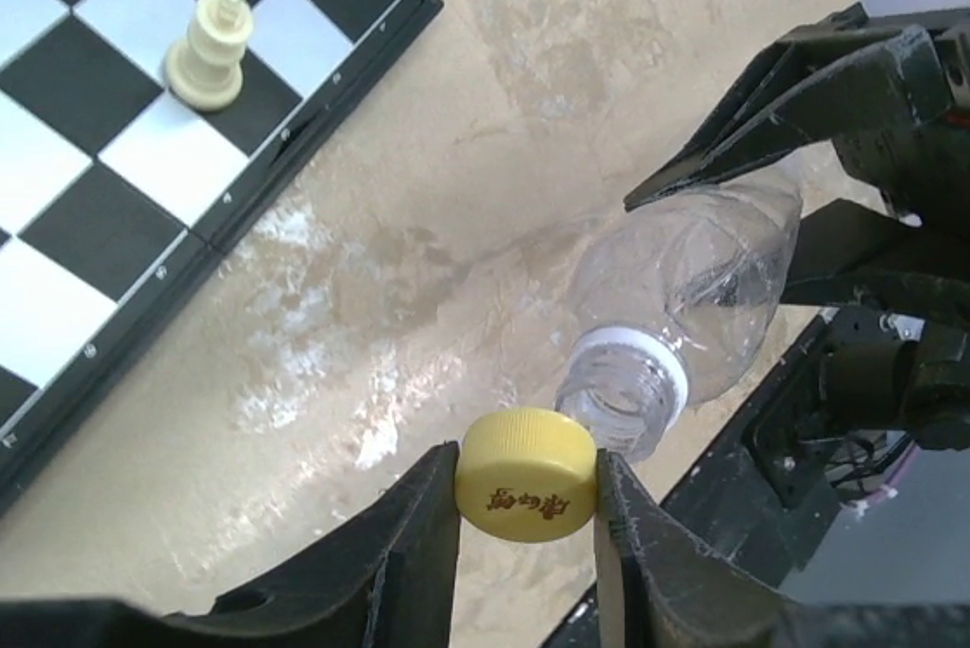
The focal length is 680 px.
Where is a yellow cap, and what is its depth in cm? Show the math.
Pixel: (526, 489)
Edges: (455, 475), (594, 475)
Size in the image = 594 - 455 = 139 px
True size ≈ 2.6 cm
Depth = focal length × true size / size in the image = 680 × 2.6 / 139 = 12.7 cm
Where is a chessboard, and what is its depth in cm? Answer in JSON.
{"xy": [129, 190], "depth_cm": 23.6}
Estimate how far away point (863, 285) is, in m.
0.219
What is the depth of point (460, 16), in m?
0.343
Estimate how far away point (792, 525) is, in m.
0.468
